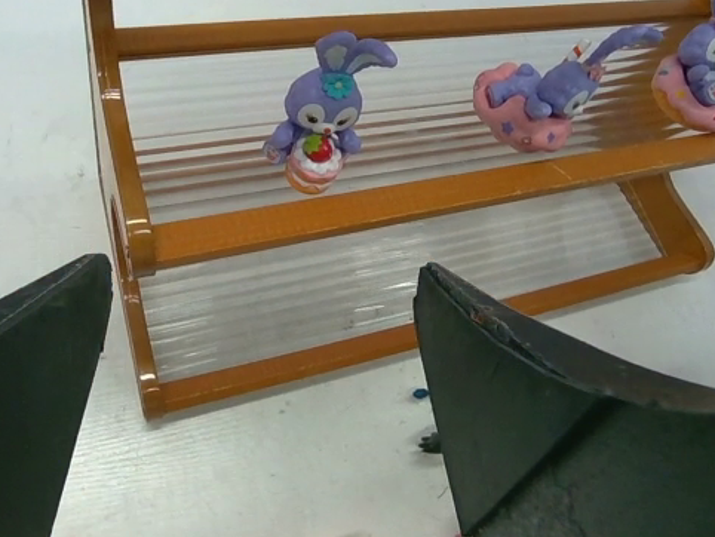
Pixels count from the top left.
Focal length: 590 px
1. In this photo, which way should my eyes move to go from the pink toy at (674, 95) to the purple long-eared toy at (315, 138), right or left?
left
2. In a left-right flipped copy of this picture, which side would the pink toy at (674, 95) be on relative to the purple long-eared toy at (315, 138), left or right?
left
